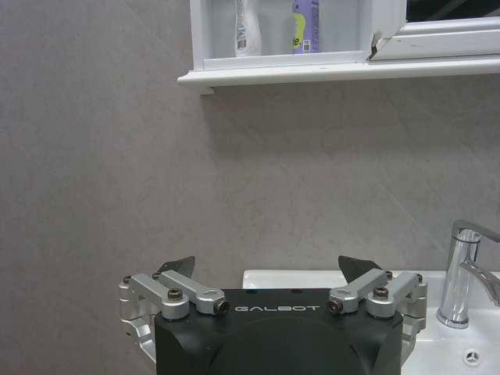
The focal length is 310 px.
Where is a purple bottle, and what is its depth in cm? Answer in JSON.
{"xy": [302, 16], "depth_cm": 49.9}
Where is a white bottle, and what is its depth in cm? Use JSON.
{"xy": [247, 38], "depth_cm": 49.4}
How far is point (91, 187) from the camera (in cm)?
66.9
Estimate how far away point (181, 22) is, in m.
0.59
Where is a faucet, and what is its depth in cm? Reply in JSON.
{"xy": [466, 233], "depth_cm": 51.0}
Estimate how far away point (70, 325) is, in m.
0.74
